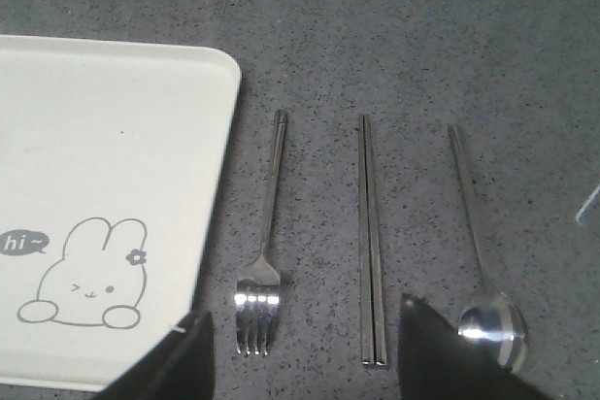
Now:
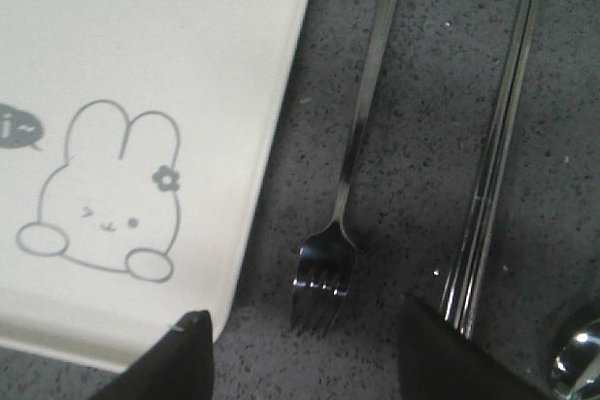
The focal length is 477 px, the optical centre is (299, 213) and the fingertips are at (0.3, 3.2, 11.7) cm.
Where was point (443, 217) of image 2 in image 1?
[344, 254]
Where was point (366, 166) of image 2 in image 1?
[281, 231]
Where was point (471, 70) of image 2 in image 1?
[339, 170]
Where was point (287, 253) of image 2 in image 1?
[231, 295]
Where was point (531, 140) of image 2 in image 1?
[390, 200]
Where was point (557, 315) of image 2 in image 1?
[451, 308]
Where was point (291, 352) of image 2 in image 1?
[241, 372]
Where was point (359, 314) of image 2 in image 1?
[294, 331]
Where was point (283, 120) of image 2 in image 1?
[219, 212]
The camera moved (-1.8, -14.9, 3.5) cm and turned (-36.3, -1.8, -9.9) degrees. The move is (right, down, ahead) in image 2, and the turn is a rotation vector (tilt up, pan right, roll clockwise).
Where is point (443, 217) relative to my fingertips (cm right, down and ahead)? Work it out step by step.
In image 1: (344, 254)
Lens distortion: small
Corrected for the turn = (344, 254) rotated by (36.3, 1.8, 9.9) degrees = (389, -66)
Parallax in y = -66 - 217 = -283 px
Pixels from centre = -66 - 213 = -279 px
Depth = (focal length × move down - pixels from centre × move ahead) / parallax = (477 × (-14.9) - (-279) × 3.5) / (-283) = (-7107.3 - (-976.5)) / (-283) = -6130.8 / (-283) = 21.7 cm
Right of the camera = (x - centre x) × depth / focal length = (443 - 299) × 21.7 / 477 = 6.6 cm
Down from the camera = (y - centre y) × depth / focal length = (217 - 213) × 21.7 / 477 = 0.2 cm
From the fingertips = (right, down, depth) - fingertips = (6.6, 0.2, 21.7) - (0.3, 3.2, 11.7) = (6.3, -3.0, 10.0) cm
Is that point where the fingertips would close? no
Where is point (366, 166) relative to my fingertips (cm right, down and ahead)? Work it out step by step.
In image 1: (281, 231)
Lens distortion: small
Corrected for the turn = (281, 231) rotated by (36.3, 1.8, 9.9) degrees = (322, -111)
Parallax in y = -111 - 166 = -277 px
Pixels from centre = -111 - 213 = -324 px
Depth = (focal length × move down - pixels from centre × move ahead) / parallax = (477 × (-14.9) - (-324) × 3.5) / (-277) = (-7107.3 - (-1134)) / (-277) = -5973.3 / (-277) = 21.6 cm
Right of the camera = (x - centre x) × depth / focal length = (366 - 299) × 21.6 / 477 = 3.0 cm
Down from the camera = (y - centre y) × depth / focal length = (166 - 213) × 21.6 / 477 = -2.1 cm
From the fingertips = (right, down, depth) - fingertips = (3.0, -2.1, 21.6) - (0.3, 3.2, 11.7) = (2.7, -5.3, 9.9) cm
Is that point where the fingertips would close? no
